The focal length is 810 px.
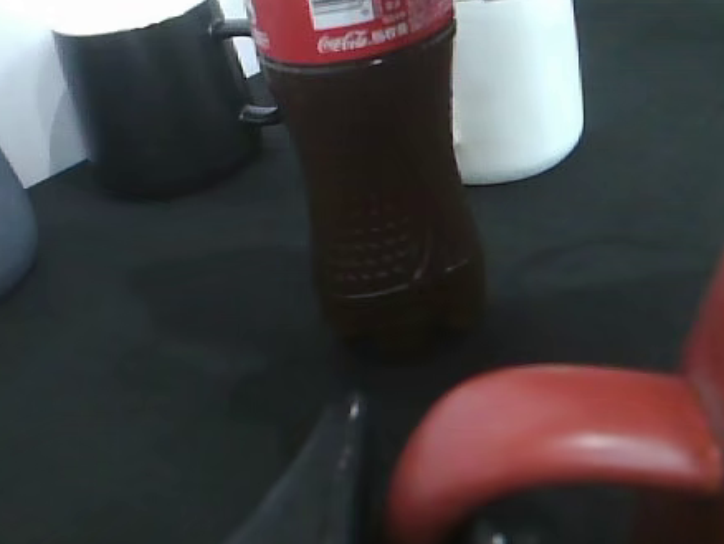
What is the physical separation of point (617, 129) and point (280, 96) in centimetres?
20.6

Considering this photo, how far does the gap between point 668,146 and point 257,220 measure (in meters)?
0.186

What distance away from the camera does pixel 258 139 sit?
42.8cm

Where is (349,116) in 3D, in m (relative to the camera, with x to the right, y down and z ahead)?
(-0.003, -0.043, 0.223)

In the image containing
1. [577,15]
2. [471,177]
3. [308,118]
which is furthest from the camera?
[577,15]

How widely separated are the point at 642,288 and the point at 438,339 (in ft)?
0.240

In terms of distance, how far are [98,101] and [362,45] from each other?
0.714 ft

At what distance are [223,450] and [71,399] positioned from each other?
68 millimetres

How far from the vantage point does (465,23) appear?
1.051 feet

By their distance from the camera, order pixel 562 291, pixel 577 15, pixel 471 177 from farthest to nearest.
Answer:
pixel 577 15
pixel 471 177
pixel 562 291

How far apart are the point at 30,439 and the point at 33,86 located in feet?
0.759

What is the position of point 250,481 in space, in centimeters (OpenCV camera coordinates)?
(-3.2, 6.1, 24.1)

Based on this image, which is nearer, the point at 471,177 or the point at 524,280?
the point at 524,280

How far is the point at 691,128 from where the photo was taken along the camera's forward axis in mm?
365

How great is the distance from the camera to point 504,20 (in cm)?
32.2

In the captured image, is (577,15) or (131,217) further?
(577,15)

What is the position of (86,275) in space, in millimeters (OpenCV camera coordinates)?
(-118, 1, 354)

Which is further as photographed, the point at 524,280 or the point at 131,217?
the point at 131,217

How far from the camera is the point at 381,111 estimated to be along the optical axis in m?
0.223

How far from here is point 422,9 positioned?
8.27 inches

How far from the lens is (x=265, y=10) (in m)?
0.211

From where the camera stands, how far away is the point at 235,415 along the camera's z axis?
265mm

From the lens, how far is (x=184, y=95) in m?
0.386
